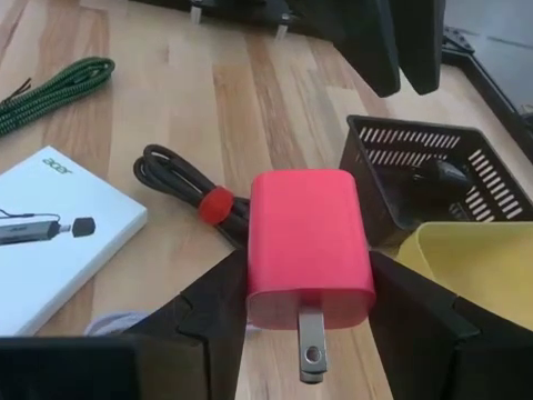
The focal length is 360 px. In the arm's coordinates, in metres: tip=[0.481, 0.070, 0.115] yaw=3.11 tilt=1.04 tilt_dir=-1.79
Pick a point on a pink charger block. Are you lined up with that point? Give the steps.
Pink charger block: pixel (311, 250)
Where the gripper would land if lowered vertically: (306, 263)
Error right in the picture ~ -0.006 m
Error up in the picture ~ -0.006 m, after correcting for the viewing angle (in raw pixels, the point is above the landing spot)
Picture right, in the arm's axes = (cos(yaw), sin(yaw)) = (cos(3.11), sin(3.11)) = (-1.000, 0.032)
Picture up, in the arm's axes = (-sin(yaw), cos(yaw)) = (-0.032, -1.000)
Move = error right * picture right + error up * picture up = -0.006 * (-1.000, 0.032) + (-0.006) * (-0.032, -1.000) = (0.006, 0.006) m
Goal = tip + move = (0.481, 0.070) + (0.006, 0.006) = (0.487, 0.076) m
Distance to move = sqrt(0.006**2 + 0.006**2) = 0.008 m
Lined up (within 0.02 m)? 0.008 < 0.02, so yes
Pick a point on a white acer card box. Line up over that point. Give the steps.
White acer card box: pixel (16, 240)
Where the gripper would land if lowered vertically: (306, 263)
Error right in the picture ~ -0.125 m
Error up in the picture ~ 0.051 m
Picture right, in the arm's axes = (cos(yaw), sin(yaw)) = (cos(3.11), sin(3.11)) = (-1.000, 0.032)
Picture up, in the arm's axes = (-sin(yaw), cos(yaw)) = (-0.032, -1.000)
Move = error right * picture right + error up * picture up = -0.125 * (-1.000, 0.032) + 0.051 * (-0.032, -1.000) = (0.123, -0.055) m
Goal = tip + move = (0.481, 0.070) + (0.123, -0.055) = (0.604, 0.015) m
Distance to move = sqrt(0.123**2 + (-0.055)**2) = 0.135 m
Lined up to begin with (within 0.02 m)? 0.135 >= 0.02, so no
